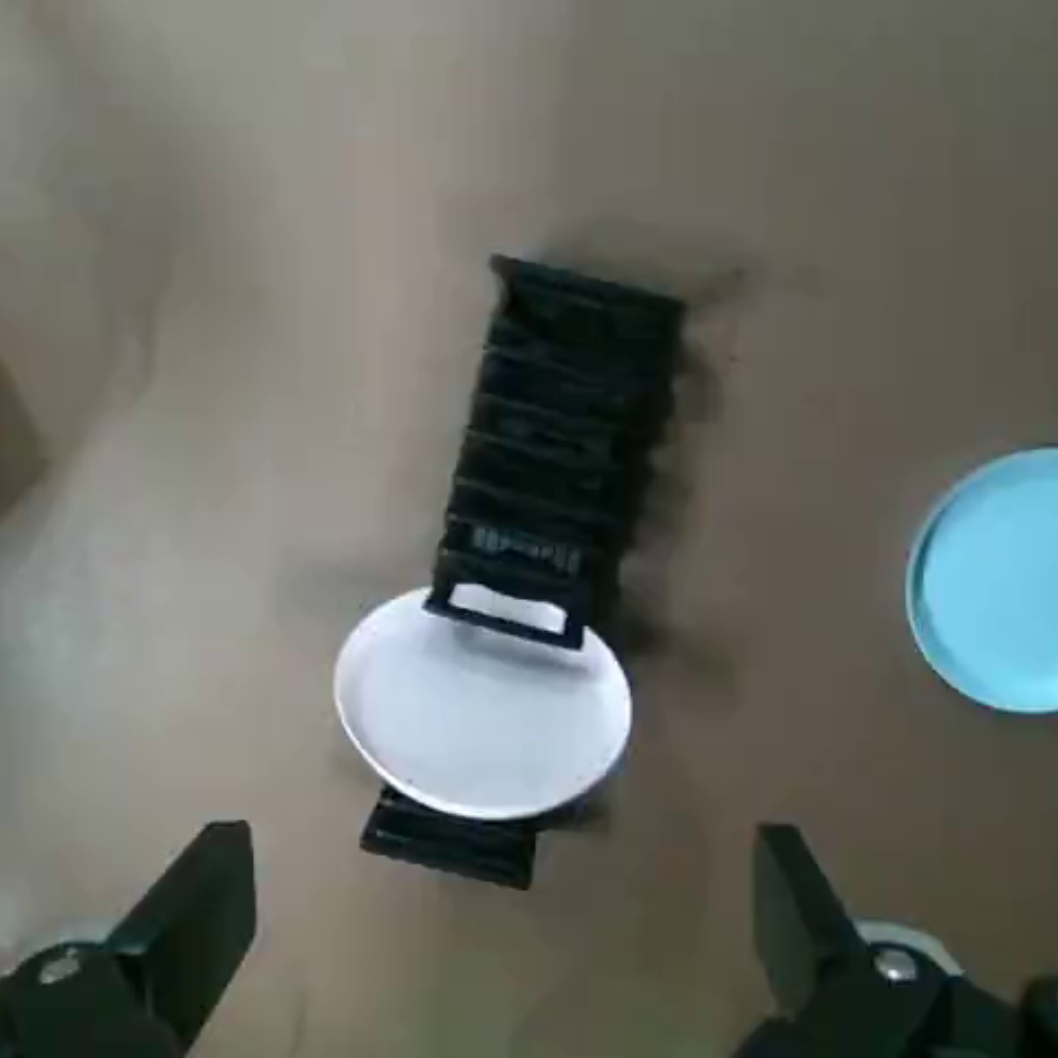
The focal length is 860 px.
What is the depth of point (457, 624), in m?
0.583
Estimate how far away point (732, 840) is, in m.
0.646
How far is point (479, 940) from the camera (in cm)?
67.0
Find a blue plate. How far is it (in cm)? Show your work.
Position in the image: (1045, 576)
Opposite edges: (1045, 448), (1045, 713)
Size in the image = 713 - 448 = 265 px
Real size ≈ 18.8 cm
Distance from the camera = focal length × real size / size in the image = 860 × 18.8 / 265 = 61.0 cm
